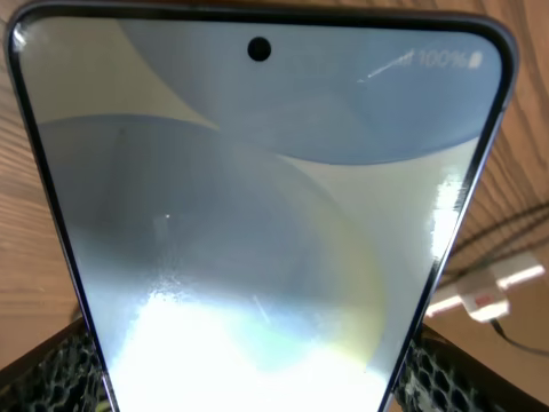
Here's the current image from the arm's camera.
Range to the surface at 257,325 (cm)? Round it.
8 centimeters
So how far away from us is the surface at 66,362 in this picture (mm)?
74 millimeters
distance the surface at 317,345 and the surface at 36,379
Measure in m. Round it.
0.06 meters
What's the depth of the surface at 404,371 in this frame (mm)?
91 millimeters
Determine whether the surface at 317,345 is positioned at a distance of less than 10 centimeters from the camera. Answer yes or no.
yes
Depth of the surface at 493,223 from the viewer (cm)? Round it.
34 centimeters
